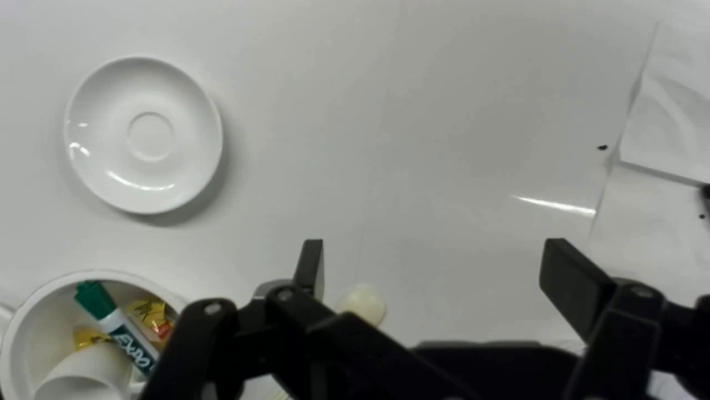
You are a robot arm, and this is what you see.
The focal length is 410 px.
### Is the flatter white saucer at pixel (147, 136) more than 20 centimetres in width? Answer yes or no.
no

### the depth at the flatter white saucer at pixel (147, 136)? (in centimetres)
about 33.6 centimetres

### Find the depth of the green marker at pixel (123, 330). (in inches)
about 12.4 inches

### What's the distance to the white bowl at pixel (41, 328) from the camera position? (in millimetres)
about 306 millimetres

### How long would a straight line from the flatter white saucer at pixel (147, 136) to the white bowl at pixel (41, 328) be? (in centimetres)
about 16.5 centimetres

